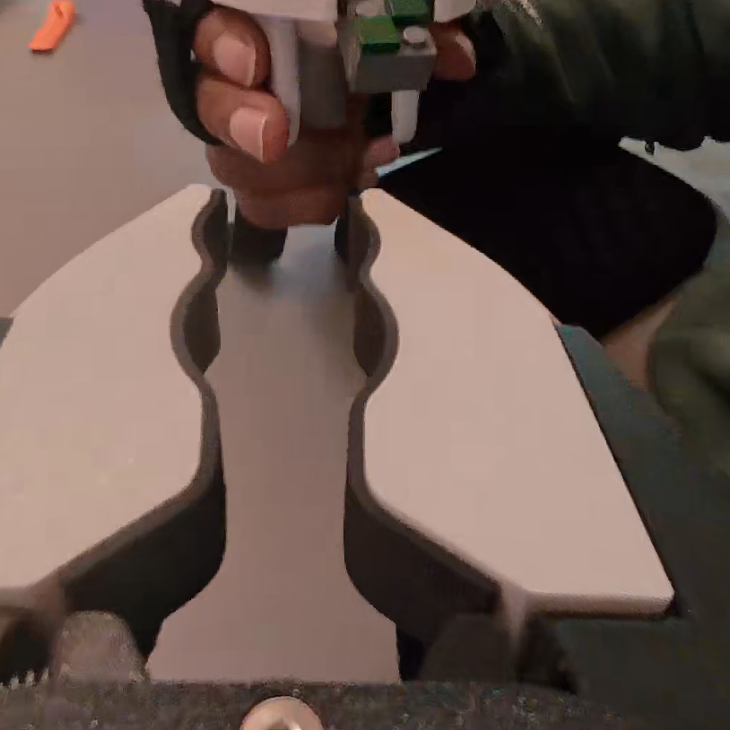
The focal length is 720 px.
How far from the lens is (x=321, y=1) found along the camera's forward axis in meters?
0.133

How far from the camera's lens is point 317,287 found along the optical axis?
316 mm

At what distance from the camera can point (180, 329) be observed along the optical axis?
0.091 meters

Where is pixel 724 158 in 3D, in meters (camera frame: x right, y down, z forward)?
(0.225, -0.138, 0.468)

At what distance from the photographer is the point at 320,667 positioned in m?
0.212

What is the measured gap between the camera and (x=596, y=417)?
0.086 meters

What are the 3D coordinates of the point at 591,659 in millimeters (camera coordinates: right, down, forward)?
(18, 22, 65)

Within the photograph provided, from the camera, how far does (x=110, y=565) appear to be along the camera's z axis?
6.7 cm

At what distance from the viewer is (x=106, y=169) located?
13.99 inches

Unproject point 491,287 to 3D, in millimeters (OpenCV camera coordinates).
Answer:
(17, -12, 103)

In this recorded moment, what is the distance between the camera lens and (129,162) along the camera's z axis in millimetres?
362

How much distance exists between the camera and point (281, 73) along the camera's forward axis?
17.2 cm
